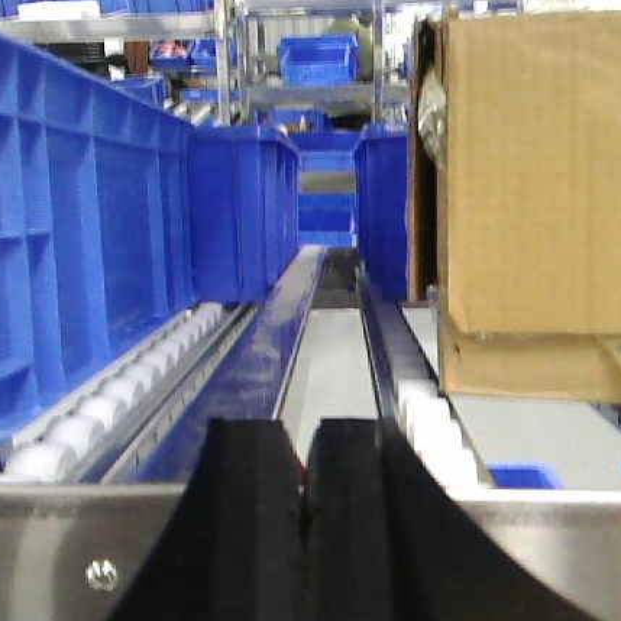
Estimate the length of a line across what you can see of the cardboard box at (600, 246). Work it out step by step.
Real size ≈ 18.5 cm
Endpoints: (600, 13), (600, 398)
Size in pixels = 398 - 13 = 385 px
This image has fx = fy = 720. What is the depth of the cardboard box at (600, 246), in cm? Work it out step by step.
Depth = focal length × real size / size in pixels = 720 × 18.5 / 385 = 34.6 cm
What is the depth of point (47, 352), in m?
0.325
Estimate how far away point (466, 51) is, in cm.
34.5
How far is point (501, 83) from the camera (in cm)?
34.3
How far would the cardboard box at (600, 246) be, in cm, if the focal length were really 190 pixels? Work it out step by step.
Depth = focal length × real size / size in pixels = 190 × 18.5 / 385 = 9.1 cm
